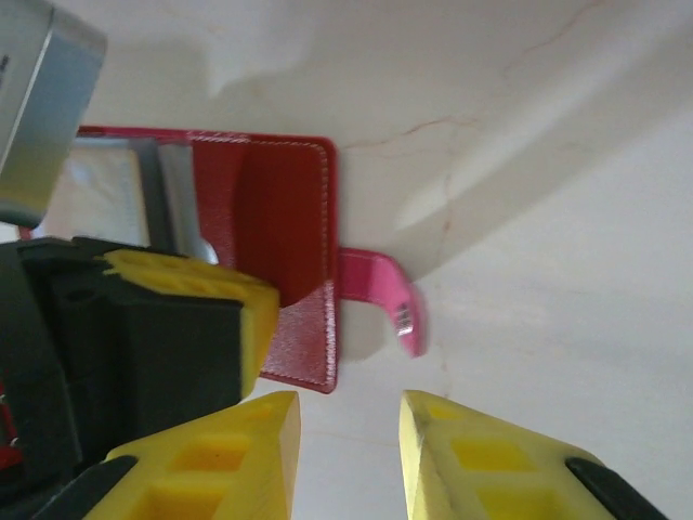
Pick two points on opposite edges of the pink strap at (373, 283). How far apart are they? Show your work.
Real size ~ 4.4 cm
Edges: (339, 254), (427, 328)
Size in the image = sqrt((427 - 339)**2 + (328 - 254)**2) = 115 px
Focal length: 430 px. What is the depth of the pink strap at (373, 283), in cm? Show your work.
Distance from the camera = focal length * real size / size in the image = 430 * 4.4 / 115 = 16.5 cm
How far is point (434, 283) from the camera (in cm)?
15.5
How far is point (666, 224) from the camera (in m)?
0.127
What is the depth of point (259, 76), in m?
0.146
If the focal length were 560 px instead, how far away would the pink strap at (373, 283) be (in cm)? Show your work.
Distance from the camera = focal length * real size / size in the image = 560 * 4.4 / 115 = 21.4 cm
